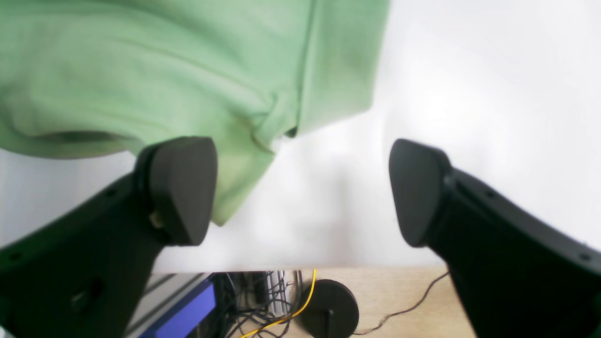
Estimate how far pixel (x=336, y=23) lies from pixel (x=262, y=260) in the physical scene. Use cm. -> 17.3
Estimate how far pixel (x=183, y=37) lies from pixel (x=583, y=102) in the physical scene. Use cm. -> 26.3
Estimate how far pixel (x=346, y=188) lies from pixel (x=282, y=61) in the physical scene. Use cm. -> 9.9
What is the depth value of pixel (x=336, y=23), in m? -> 0.175
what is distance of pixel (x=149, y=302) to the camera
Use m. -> 0.322
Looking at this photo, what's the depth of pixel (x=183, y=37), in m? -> 0.176
